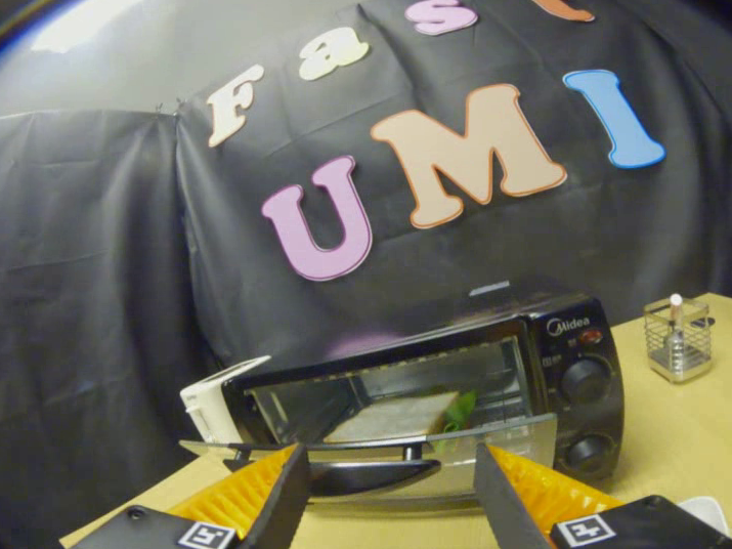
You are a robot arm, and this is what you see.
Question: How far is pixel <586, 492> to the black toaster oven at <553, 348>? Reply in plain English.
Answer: They're about 125 mm apart.

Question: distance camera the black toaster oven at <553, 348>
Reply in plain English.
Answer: It's about 182 mm away.

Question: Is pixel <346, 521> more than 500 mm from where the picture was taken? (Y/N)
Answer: N

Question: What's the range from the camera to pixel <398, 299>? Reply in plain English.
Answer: Looks like 770 mm.

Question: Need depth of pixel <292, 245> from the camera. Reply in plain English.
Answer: Roughly 883 mm from the viewpoint.

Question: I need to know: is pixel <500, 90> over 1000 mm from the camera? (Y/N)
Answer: N

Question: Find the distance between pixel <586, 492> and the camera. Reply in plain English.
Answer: Around 69 mm.

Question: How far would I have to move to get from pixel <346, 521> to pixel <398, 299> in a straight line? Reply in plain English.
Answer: Looks like 572 mm.

